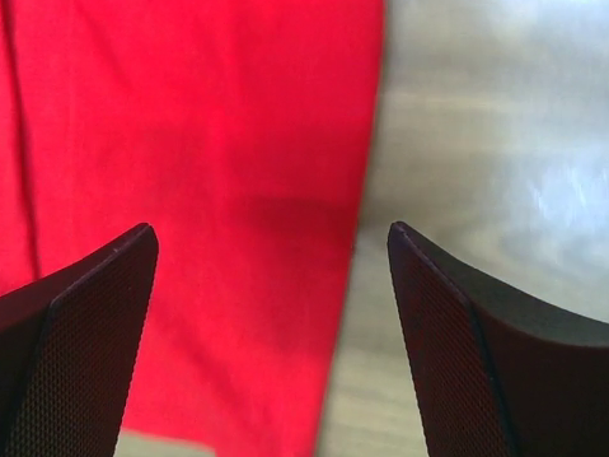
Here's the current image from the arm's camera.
forward distance from the fingertips along the tool axis to the red cloth seen at <123, 45>: 72 millimetres
lateral correction for the red cloth seen at <123, 45>: 54 millimetres left
